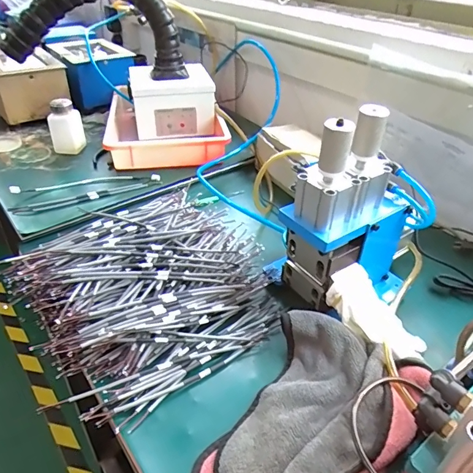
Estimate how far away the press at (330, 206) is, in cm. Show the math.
Edge pixels: (368, 103), (316, 308)
Actual size: about 26.7 cm
Apparent size = sqrt((368 - 316)^2 + (308 - 103)^2) = 211 px
Focal length: about 400 px
Depth = focal length * actual size / apparent size = 400 * 26.7 / 211 = 50.6 cm
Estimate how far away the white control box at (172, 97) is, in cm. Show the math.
Edge pixels: (133, 101), (215, 101)
Actual size: about 19.2 cm
Apparent size = 215 - 133 = 82 px
Depth = focal length * actual size / apparent size = 400 * 19.2 / 82 = 93.7 cm
